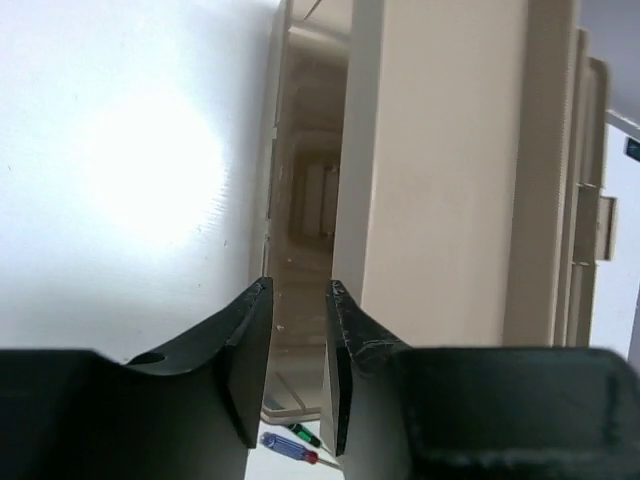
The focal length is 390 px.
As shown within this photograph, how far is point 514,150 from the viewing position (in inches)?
12.46

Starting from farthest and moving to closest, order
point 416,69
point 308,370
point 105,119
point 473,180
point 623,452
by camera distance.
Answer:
point 308,370
point 105,119
point 473,180
point 416,69
point 623,452

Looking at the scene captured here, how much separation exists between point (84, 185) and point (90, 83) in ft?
0.320

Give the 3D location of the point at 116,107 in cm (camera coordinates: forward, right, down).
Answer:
(38.0, -19.1, -13.3)

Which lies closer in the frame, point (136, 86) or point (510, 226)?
point (510, 226)

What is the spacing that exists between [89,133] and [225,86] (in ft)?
0.472

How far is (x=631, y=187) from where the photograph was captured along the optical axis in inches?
28.31

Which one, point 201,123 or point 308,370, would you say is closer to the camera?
point 201,123

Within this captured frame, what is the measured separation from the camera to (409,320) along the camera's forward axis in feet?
0.896

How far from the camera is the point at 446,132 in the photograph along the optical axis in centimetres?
28.1

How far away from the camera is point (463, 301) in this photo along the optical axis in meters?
0.298

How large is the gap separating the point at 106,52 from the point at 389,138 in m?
0.300

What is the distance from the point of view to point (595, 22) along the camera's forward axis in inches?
19.61

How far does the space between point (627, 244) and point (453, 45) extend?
26.34 inches

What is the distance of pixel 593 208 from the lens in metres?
0.503

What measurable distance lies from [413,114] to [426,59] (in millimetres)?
41

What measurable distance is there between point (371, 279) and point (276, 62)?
0.277 m

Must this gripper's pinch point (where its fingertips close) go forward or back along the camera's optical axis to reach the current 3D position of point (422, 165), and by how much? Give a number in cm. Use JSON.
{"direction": "forward", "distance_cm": 12.2}

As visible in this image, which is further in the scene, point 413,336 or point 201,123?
point 201,123

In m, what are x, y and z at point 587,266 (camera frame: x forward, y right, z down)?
(0.497, 0.352, 0.029)

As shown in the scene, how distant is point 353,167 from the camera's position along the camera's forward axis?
25.6 cm

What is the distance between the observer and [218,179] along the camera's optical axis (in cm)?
42.1

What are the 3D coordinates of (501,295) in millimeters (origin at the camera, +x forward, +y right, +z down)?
(318, 154, 42)

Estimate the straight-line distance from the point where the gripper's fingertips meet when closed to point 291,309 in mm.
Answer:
317

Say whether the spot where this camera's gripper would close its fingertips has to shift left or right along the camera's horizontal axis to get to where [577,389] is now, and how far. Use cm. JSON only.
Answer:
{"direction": "right", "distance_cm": 2.7}

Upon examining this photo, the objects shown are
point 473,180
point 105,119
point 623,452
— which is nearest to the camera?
point 623,452

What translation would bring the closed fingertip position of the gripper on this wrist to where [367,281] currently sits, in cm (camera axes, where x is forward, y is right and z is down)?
(10.0, 4.0, 0.7)
